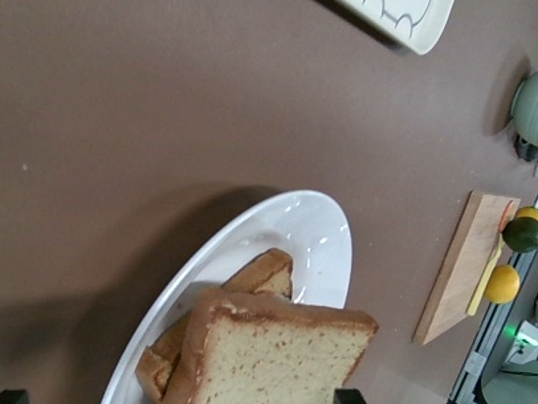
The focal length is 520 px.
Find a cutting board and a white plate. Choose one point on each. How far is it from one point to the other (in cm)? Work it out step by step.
Cutting board: pixel (485, 212), depth ≈ 74.3 cm
White plate: pixel (304, 223), depth ≈ 30.0 cm
Gap across the image ≈ 34.2 cm
Depth gap = 74.3 - 30.0 = 44.3 cm
Distance = √(gap across the image² + depth gap²) = √(34.2² + 44.3²) = 56.0 cm
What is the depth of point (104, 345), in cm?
24.5
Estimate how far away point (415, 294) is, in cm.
65.4
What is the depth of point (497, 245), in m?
0.927
